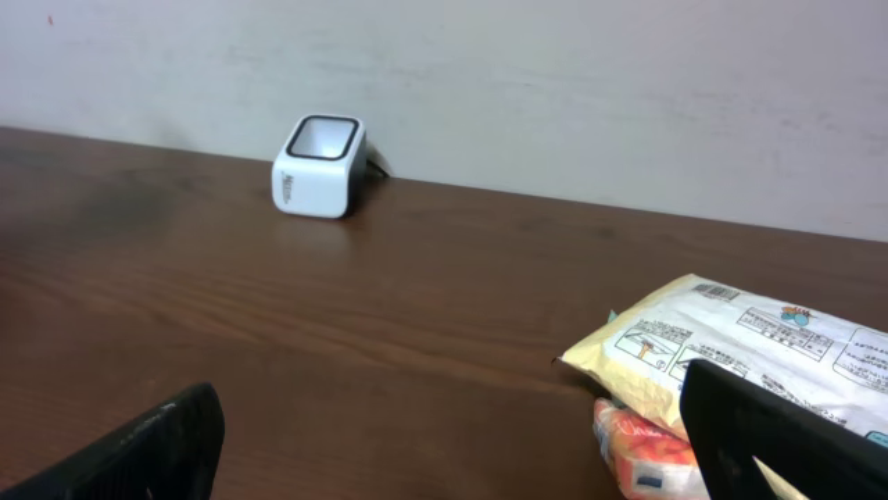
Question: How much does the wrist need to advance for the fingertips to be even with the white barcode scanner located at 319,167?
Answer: Roughly 414 mm.

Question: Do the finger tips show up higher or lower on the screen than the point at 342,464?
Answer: The finger tips are higher in the photo.

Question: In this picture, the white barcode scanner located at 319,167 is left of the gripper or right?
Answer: Should be left.

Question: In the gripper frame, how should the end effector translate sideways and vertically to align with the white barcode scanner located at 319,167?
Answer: It's 135 mm to the left and 53 mm down.

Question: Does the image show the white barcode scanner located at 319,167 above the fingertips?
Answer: Yes.

